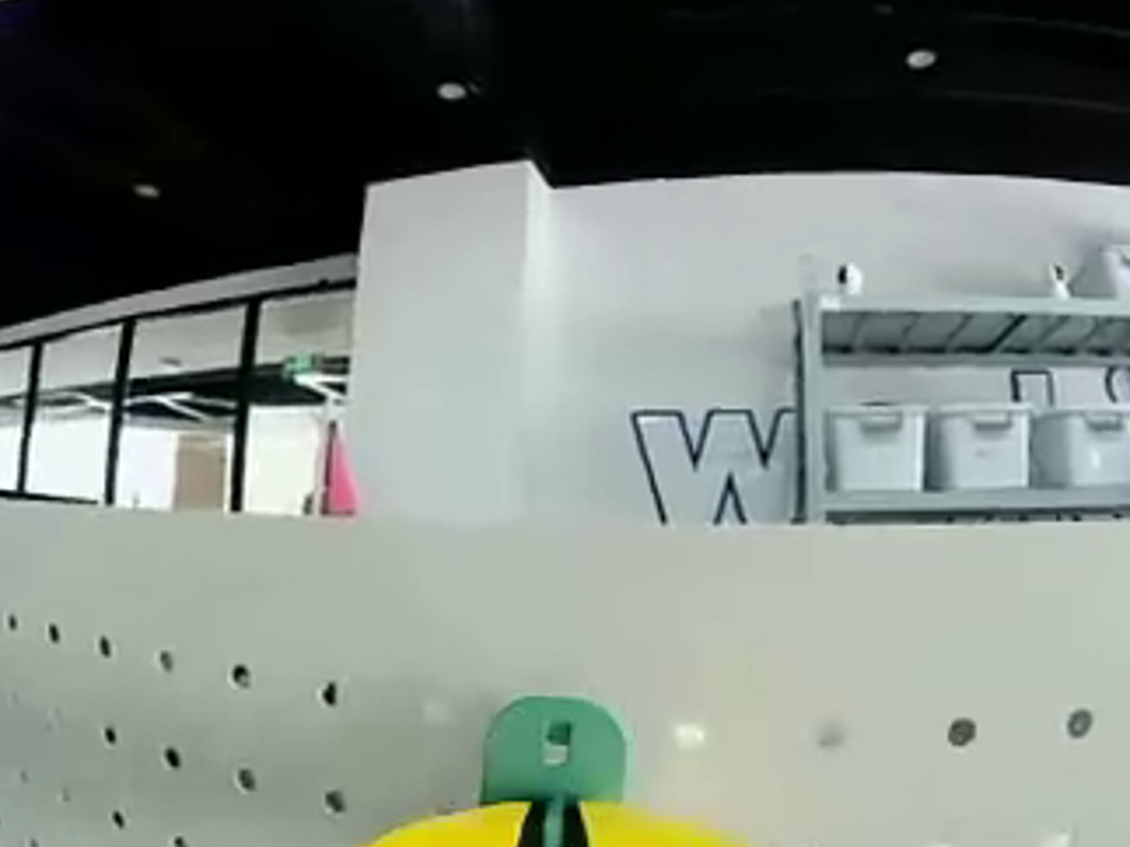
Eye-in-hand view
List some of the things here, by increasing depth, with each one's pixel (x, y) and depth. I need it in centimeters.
- white storage bin: [967, 446]; 181.4 cm
- white storage bin: [872, 449]; 188.1 cm

